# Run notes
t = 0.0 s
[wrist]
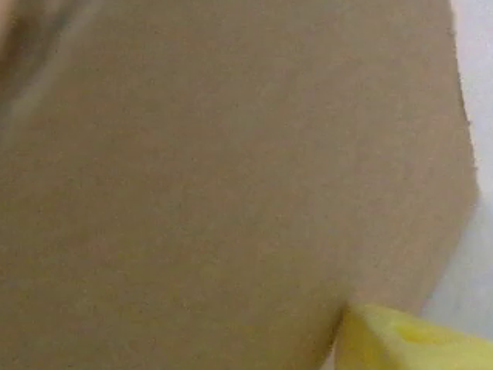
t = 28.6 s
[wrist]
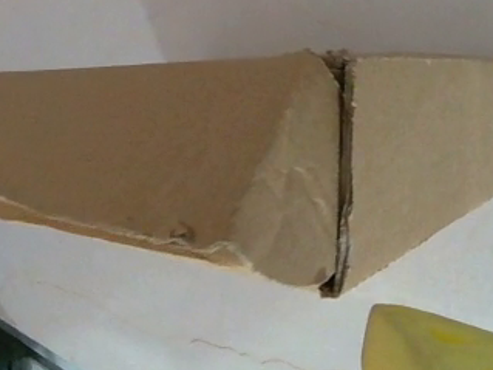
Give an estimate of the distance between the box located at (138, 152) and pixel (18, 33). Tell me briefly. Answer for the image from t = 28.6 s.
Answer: Best guess: 34.1 centimetres.
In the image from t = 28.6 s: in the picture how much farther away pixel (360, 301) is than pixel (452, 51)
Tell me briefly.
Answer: Just about 4.5 centimetres.
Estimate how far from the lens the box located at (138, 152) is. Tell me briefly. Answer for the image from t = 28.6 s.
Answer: The camera is 12.3 centimetres from the box located at (138, 152).
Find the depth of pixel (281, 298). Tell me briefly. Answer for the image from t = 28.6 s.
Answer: Maybe 32.7 centimetres.
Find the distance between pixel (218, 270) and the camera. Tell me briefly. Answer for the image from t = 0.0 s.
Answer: Pixel (218, 270) sits about 6.5 centimetres away.
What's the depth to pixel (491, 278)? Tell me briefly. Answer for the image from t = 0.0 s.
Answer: Depth: 15.6 centimetres.
